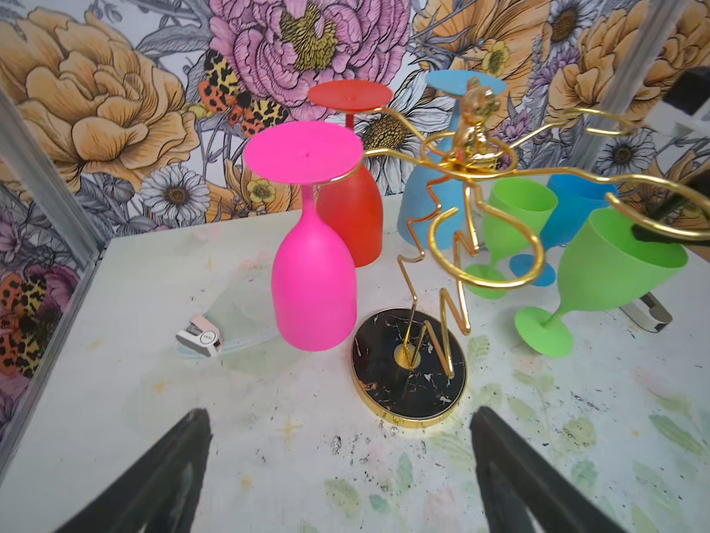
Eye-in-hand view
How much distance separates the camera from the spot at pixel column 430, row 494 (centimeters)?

around 32.9 cm

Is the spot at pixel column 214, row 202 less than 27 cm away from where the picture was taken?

nope

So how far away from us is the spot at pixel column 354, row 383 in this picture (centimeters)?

around 40.6 cm

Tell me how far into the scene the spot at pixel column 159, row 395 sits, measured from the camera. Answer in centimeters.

around 38.5 cm

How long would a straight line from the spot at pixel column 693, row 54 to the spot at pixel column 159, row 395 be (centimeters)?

around 108.6 cm

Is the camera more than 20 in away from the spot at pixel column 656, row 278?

nope

